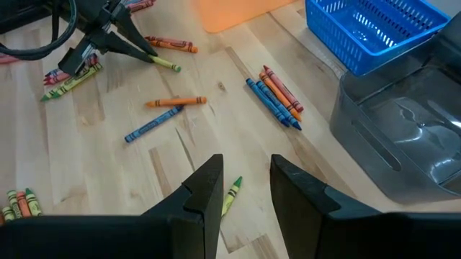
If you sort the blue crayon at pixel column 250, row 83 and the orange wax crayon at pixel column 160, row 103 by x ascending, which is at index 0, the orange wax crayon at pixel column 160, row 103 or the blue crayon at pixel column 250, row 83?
the orange wax crayon
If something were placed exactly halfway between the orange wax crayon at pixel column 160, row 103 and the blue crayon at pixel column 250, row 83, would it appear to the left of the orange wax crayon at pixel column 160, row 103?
no
